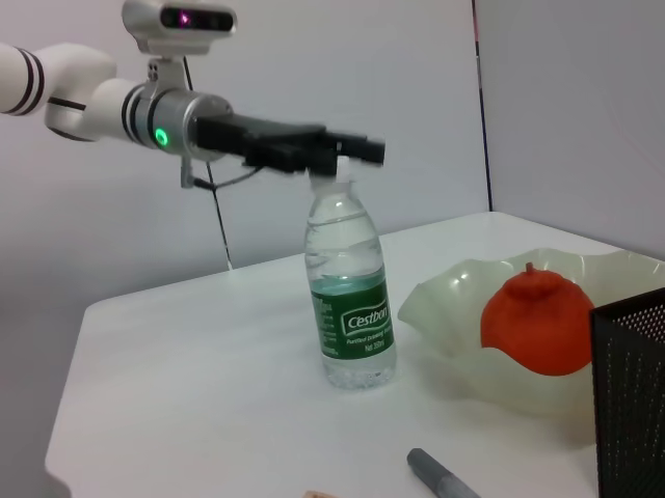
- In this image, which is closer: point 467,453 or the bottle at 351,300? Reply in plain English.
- Point 467,453.
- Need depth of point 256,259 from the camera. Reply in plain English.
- Roughly 90.5 centimeters.
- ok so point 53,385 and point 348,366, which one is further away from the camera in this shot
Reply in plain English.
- point 53,385
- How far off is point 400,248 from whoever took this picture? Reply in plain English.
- Maybe 84.4 centimeters.
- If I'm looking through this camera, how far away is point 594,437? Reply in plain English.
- Somewhere near 38.8 centimeters.
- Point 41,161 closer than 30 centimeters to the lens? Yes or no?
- no
